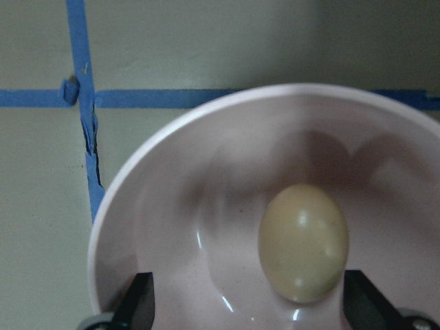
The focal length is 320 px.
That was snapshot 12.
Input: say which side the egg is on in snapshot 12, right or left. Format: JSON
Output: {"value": "right"}
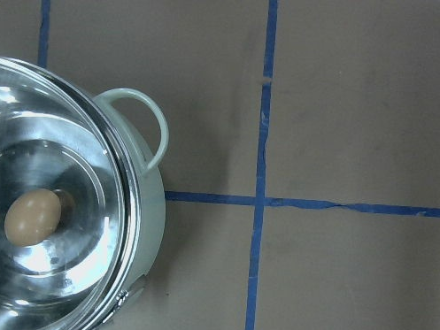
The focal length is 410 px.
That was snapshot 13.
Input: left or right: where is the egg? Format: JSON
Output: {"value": "left"}
